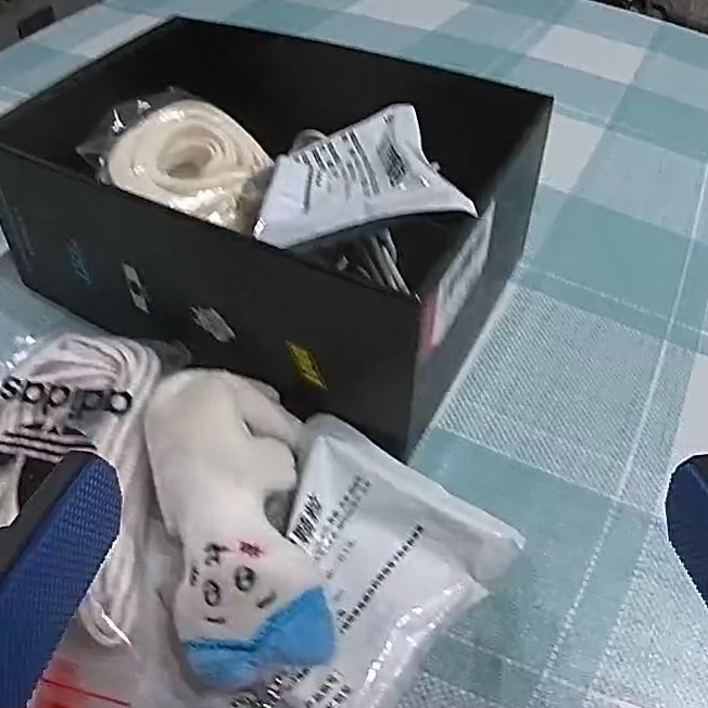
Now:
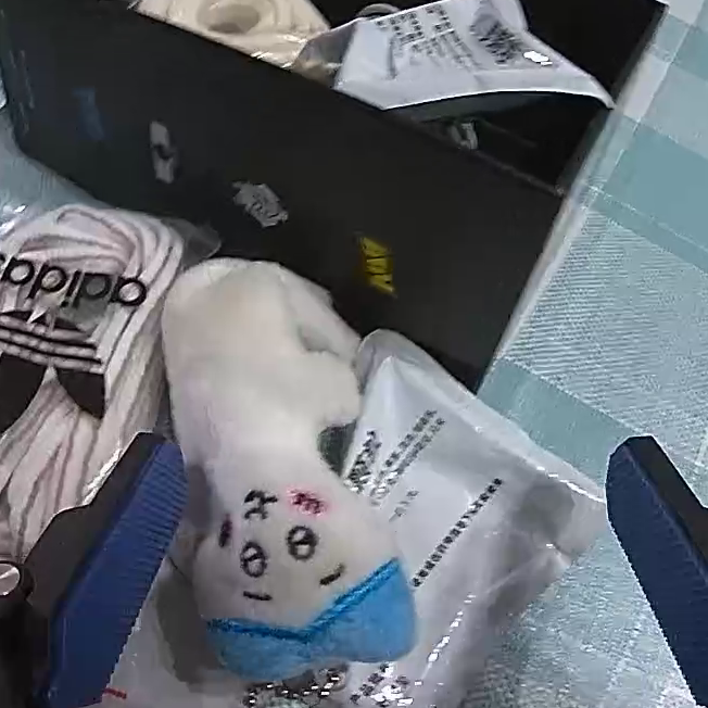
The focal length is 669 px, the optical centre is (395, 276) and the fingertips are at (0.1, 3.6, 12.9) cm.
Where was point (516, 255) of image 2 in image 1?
[404, 350]
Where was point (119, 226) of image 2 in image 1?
[108, 350]
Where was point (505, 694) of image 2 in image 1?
[440, 701]
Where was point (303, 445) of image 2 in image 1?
[250, 508]
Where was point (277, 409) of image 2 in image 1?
[229, 483]
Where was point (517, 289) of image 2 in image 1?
[410, 375]
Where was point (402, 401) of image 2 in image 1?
[335, 470]
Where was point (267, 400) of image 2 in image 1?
[222, 476]
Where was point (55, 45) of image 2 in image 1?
[42, 207]
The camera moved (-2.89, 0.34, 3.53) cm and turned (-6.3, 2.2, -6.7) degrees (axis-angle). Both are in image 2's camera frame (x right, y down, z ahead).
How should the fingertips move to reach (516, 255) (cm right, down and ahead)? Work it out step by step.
Match in image 1: (404, 350)
Lens distortion: small
Corrected for the turn = (404, 350) rotated by (6.3, -2.2, 6.7) degrees = (374, 275)
Shift in x = 374 - 516 = -142 px
Pixels from centre = 374 - 395 = -21 px
Depth = (focal length * move right - pixels from centre * move ahead) / shift = (669 * (-2.89) - (-21) * 3.53) / (-142) = (-1933.41 - (-74.13)) / (-142) = -1859.28 / (-142) = 13.1 cm
Right of the camera = (x - centre x) * depth / focal length = (516 - 395) * 13.1 / 669 = 2.4 cm
Down from the camera = (y - centre y) * depth / focal length = (255 - 276) * 13.1 / 669 = -0.4 cm
Offset = (right, down, depth) - fingertips = (2.4, -0.4, 13.1) - (0.1, 3.6, 12.9) = (2.3, -4.0, 0.2) cm
Is that point where the fingertips would close? no
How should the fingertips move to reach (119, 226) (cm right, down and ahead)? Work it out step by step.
Match in image 1: (108, 350)
Lens distortion: too large to triangulate
Depth ≈ 15.3 cm
Right of the camera ≈ -6.7 cm
Down from the camera ≈ -1.2 cm
Offset = (right, down, depth) - fingertips = (-6.7, -1.2, 15.3) - (0.1, 3.6, 12.9) = (-6.8, -4.8, 2.4) cm
Is that point where the fingertips would close? no
